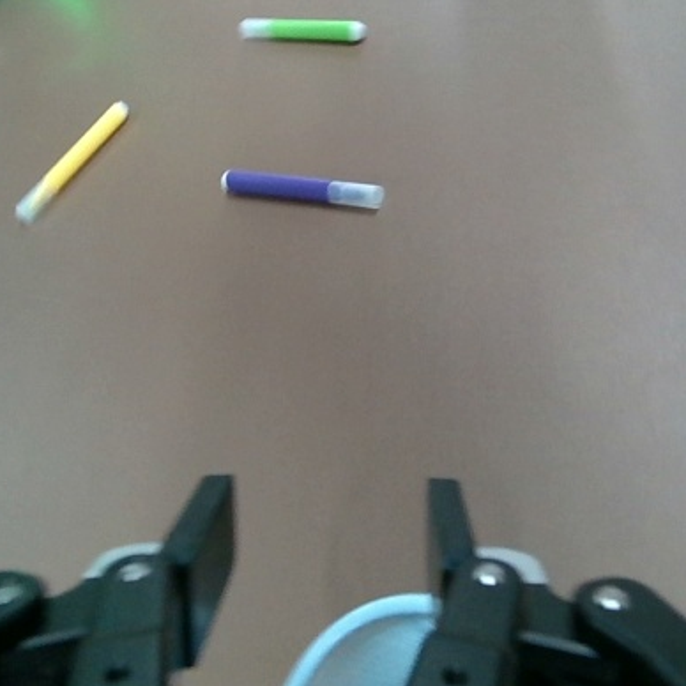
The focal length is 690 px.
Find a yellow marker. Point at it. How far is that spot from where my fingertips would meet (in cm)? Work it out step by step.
Where the fingertips would meet: pixel (334, 517), depth ≈ 16.4 cm
Yellow marker: pixel (82, 151), depth ≈ 59.5 cm
Ahead = object depth - fingertip depth = 59.5 - 16.4 = 43.1 cm
Right of the fingertips ≈ -24.8 cm
Down from the fingertips ≈ -16.2 cm
Straight-line distance = √(ahead² + right² + down²) = √(43.1² + (-24.8)² + (-16.2)²) = 52.3 cm
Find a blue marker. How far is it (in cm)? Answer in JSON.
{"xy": [255, 184], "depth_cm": 48.9}
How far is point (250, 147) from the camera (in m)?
0.529
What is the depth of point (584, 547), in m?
0.291
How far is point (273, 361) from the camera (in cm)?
40.4
